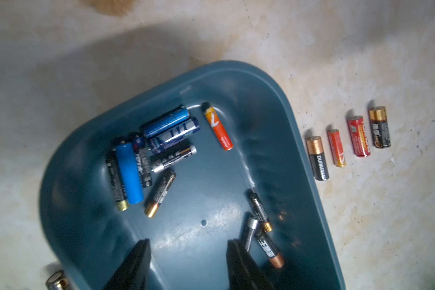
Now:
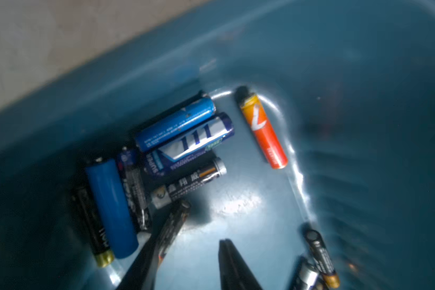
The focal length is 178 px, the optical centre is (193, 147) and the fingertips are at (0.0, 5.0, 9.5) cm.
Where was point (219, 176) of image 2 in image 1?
[192, 154]
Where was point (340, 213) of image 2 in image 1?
[265, 178]
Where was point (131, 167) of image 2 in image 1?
[141, 146]
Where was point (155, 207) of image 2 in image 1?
[154, 172]
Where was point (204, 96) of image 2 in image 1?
[182, 107]
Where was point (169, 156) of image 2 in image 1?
[163, 140]
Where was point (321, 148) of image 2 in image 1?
[251, 138]
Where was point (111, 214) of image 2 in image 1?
[128, 176]
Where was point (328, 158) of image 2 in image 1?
[255, 145]
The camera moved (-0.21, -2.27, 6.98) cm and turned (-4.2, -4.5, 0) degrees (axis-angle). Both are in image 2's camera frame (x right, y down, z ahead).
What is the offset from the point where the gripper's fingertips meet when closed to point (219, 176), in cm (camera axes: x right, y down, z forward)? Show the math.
In image 1: (192, 154)
Lens distortion: small
Without the rotation = (192, 154) rotated by (4.2, 4.5, 0) degrees = (206, 141)
Disparity in y = 141 − 176 = -35 px
Pixels from centre = 141 − 147 = -6 px
Depth = (focal length × move down − pixels from centre × move ahead) / disparity = (178 × (-2.27) − (-6) × 6.98) / (-35) = (-404.06 − (-41.88)) / (-35) = -362.18 / (-35) = 10.3 cm
Right of the camera ≈ 1.5 cm
Down from the camera ≈ 1.5 cm
Offset = (right, down, depth) − fingertips = (1.5, 1.5, 10.3) − (0.0, 5.0, 9.5) = (1.5, -3.5, 0.8) cm
Between the fingers? no
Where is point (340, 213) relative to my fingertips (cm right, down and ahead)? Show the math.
In image 1: (265, 178)
Lens distortion: small
Without the rotation = (265, 178) rotated by (4.2, 4.5, 0) degrees = (281, 166)
Disparity in x = 281 − 340 = -59 px
Pixels from centre = 281 − 193 = 88 px
Depth = (focal length × move right − pixels from centre × move ahead) / disparity = (178 × (-0.21) − 88 × 6.98) / (-59) = (-37.38 − 614.24) / (-59) = -651.62 / (-59) = 11.0 cm
Right of the camera ≈ 9.2 cm
Down from the camera ≈ 3.8 cm
Offset = (right, down, depth) − fingertips = (9.2, 3.8, 11.0) − (0.0, 5.0, 9.5) = (9.2, -1.2, 1.5) cm
Between the fingers? no
